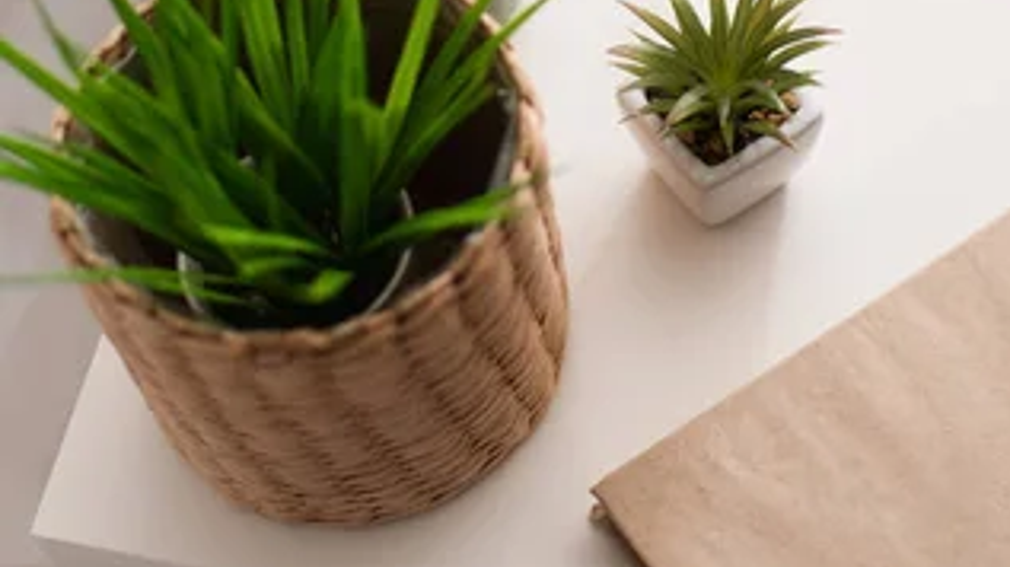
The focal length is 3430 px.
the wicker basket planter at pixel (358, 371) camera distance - 972 millimetres
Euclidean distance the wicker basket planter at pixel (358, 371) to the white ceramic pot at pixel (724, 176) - 180 millimetres
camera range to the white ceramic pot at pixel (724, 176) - 1109 millimetres
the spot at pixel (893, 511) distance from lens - 1057 millimetres
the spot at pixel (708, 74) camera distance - 1109 millimetres
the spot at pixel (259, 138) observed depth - 988 millimetres
